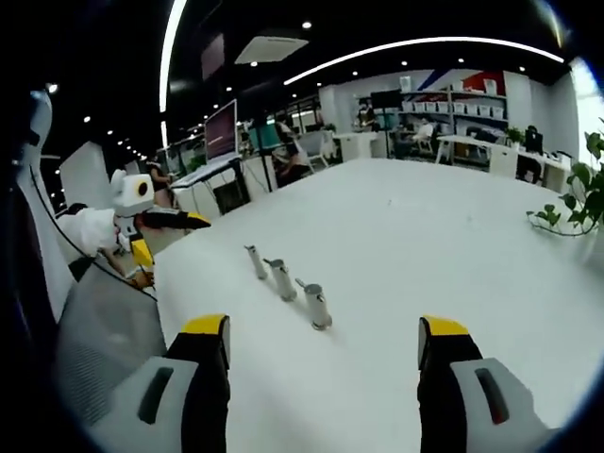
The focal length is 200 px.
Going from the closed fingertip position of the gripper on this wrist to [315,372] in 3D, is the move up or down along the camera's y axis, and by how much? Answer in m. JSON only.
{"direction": "down", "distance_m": 0.093}

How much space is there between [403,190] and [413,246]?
1.044 ft

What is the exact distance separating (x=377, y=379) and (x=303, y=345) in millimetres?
98

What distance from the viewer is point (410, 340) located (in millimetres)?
187

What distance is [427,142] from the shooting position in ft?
11.61

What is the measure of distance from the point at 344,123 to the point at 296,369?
6243mm

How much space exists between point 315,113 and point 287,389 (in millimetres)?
6433

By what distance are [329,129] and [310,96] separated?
213.4cm

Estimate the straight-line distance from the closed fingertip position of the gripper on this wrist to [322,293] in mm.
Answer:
89

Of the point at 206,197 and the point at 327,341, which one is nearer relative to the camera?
the point at 327,341

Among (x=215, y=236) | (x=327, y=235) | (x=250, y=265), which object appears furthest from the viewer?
(x=215, y=236)

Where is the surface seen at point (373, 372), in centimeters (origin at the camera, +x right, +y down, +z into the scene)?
(6.1, 15.0, 16.6)

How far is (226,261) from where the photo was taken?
406 mm

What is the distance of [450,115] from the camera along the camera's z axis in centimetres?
347.9

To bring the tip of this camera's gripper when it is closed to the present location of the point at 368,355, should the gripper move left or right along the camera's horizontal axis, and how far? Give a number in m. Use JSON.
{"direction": "right", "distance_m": 0.056}

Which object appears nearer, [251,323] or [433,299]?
[433,299]

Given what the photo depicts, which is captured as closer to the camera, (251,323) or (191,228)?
(251,323)

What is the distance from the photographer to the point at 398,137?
3992 mm

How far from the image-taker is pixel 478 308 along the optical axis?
0.19 meters

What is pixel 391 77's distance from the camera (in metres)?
4.15

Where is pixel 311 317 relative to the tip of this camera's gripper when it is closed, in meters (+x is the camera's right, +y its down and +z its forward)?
(-0.008, 0.045, 0.104)

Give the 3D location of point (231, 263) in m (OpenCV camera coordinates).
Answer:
(-0.178, 0.070, 0.397)

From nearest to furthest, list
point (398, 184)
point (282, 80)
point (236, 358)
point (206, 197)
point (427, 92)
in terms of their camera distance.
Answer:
1. point (236, 358)
2. point (398, 184)
3. point (282, 80)
4. point (206, 197)
5. point (427, 92)

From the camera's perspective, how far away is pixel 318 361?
190 mm

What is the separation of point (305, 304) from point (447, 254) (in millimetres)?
257

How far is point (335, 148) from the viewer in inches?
141.55

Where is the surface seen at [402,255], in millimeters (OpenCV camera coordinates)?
(152, 43, 323)
